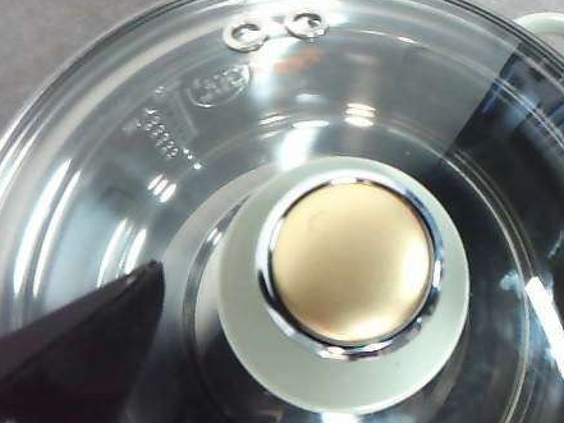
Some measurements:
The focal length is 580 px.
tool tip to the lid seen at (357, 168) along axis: 0.03 meters
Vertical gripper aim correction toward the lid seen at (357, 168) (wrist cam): Up
